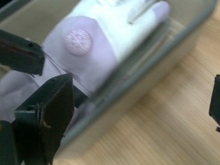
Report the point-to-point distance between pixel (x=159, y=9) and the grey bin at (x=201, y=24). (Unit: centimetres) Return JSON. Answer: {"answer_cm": 5.9}
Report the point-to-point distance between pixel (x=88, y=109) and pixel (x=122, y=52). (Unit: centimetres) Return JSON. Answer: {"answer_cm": 7.1}
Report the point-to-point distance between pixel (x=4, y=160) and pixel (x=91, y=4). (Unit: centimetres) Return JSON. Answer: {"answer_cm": 20.9}
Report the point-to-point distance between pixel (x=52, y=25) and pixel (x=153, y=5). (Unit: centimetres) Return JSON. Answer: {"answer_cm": 15.8}
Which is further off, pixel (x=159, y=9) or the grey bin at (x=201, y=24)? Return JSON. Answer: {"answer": "pixel (x=159, y=9)"}
